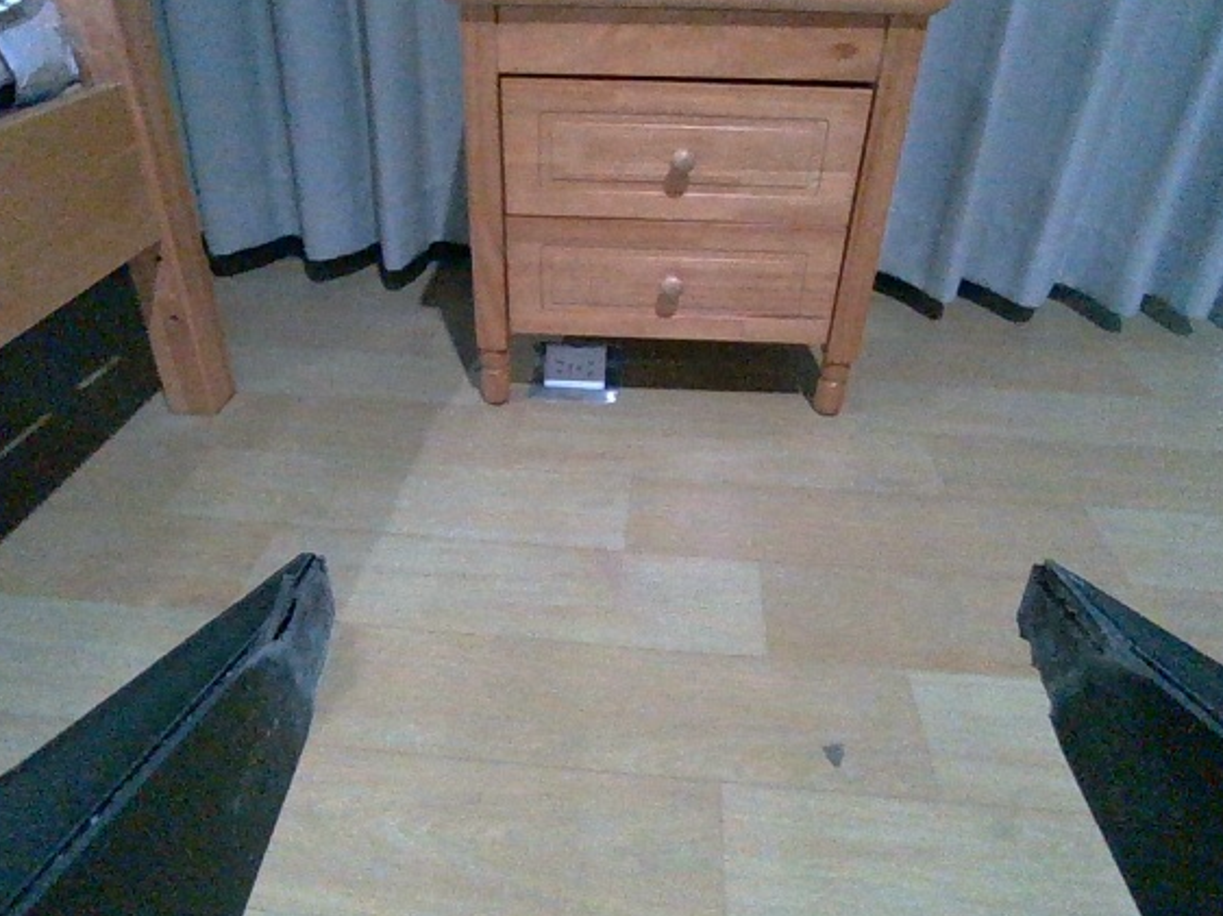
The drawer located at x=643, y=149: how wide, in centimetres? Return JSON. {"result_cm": 14}
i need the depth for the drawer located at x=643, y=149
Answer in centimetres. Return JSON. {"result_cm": 93}
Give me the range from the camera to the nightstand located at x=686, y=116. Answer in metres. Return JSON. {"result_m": 0.91}
